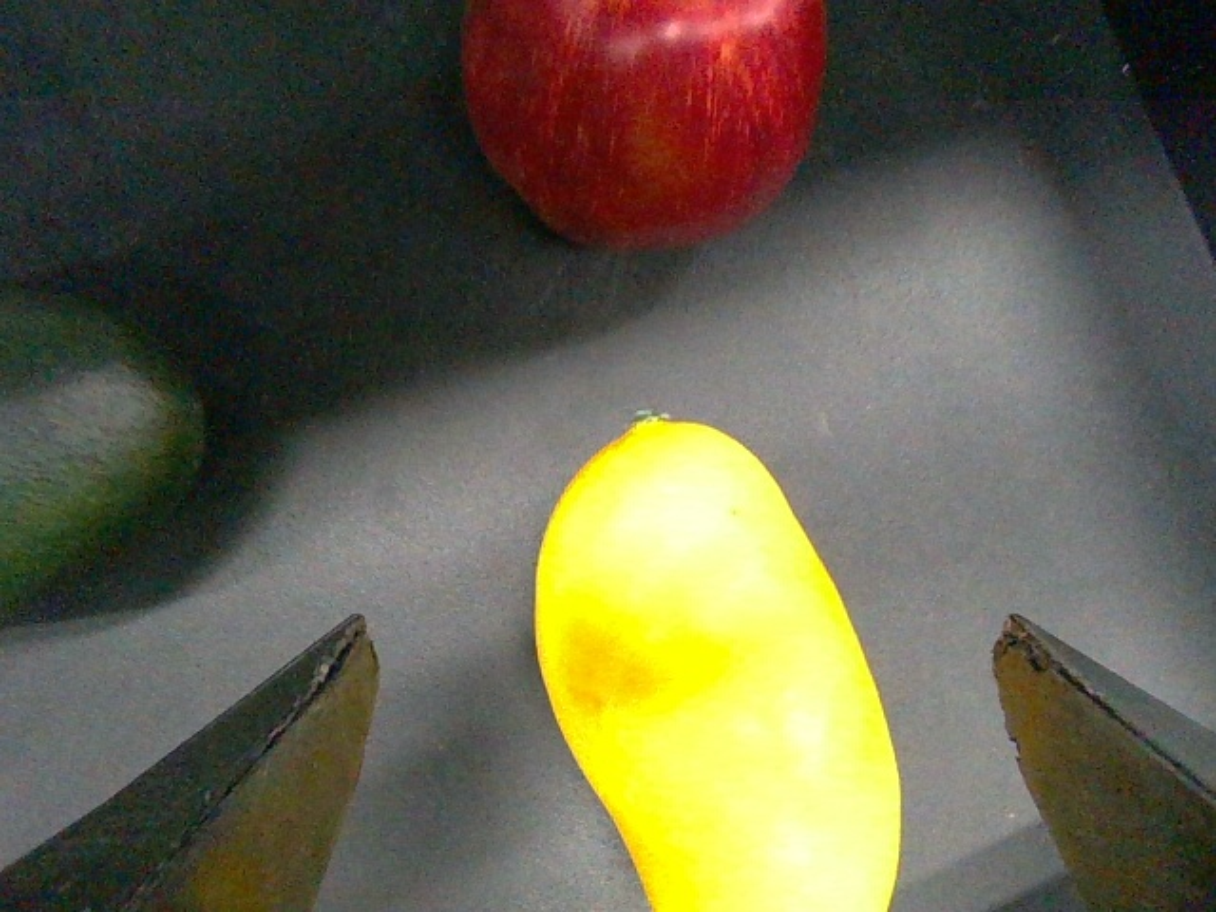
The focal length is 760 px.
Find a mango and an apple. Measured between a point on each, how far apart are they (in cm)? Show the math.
Mango: pixel (713, 629), depth: about 12.5 cm
Apple: pixel (646, 97), depth: about 12.3 cm
Offset across the image: about 8.8 cm
Depth offset = 12.5 - 12.3 = 0.2 cm
Total distance = sqrt(offset across the image^2 + depth offset^2) = sqrt(8.8^2 + 0.2^2) = 8.8 cm
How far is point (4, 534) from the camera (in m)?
0.12
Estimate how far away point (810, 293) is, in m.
0.19
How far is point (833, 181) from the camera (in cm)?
19.2
